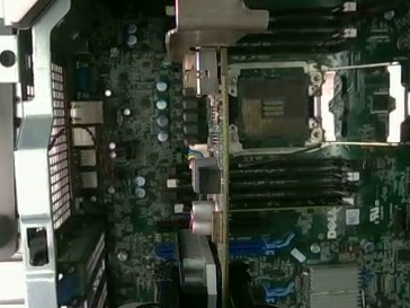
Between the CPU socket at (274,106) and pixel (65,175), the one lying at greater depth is the CPU socket at (274,106).
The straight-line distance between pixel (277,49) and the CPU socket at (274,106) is 4.7 centimetres.
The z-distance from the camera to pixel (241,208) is 37.5 centimetres.
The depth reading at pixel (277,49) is 36.7 centimetres.
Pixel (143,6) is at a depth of 35.4 centimetres.
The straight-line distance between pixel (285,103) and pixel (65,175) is 18.5 centimetres.
